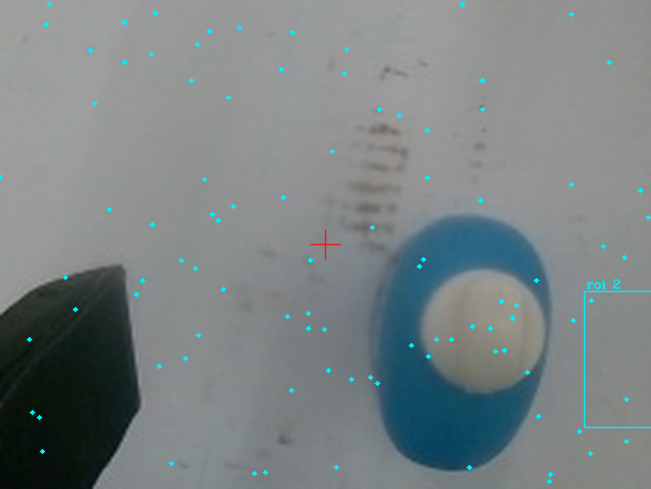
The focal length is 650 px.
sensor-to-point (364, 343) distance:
36.1 centimeters
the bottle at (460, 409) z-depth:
18.5 centimeters
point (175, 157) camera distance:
37.4 centimeters
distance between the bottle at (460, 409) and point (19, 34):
33.8 centimeters
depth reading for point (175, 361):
36.6 centimeters
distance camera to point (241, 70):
37.5 centimeters
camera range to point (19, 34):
38.3 centimeters
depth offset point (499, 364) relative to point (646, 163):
-19.1 centimeters
